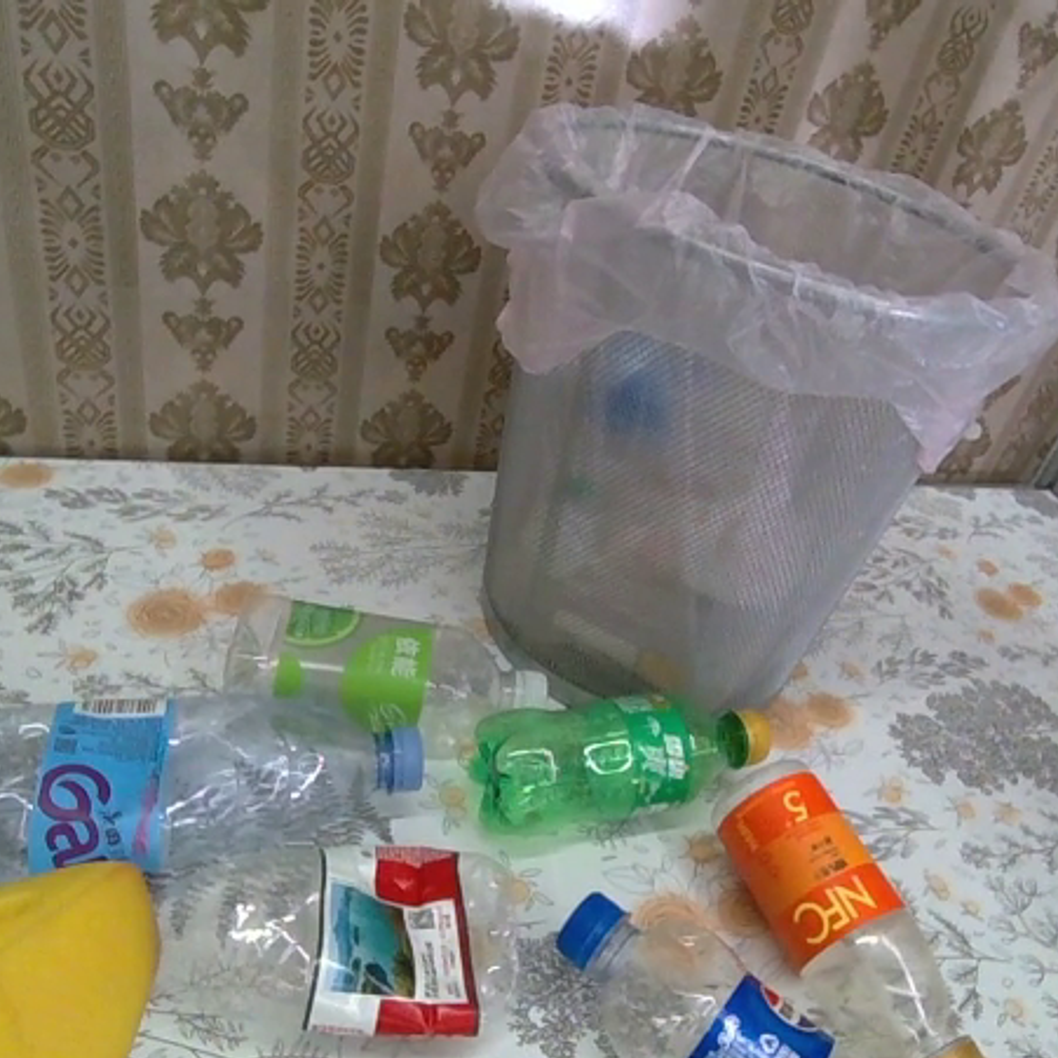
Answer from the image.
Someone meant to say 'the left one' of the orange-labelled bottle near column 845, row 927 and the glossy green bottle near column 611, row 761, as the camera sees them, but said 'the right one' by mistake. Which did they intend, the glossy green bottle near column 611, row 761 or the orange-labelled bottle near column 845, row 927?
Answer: The glossy green bottle.
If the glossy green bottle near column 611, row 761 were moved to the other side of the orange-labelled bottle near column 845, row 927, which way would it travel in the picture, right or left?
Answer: Right.
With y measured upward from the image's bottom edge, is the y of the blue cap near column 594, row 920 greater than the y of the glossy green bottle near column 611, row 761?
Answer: No.
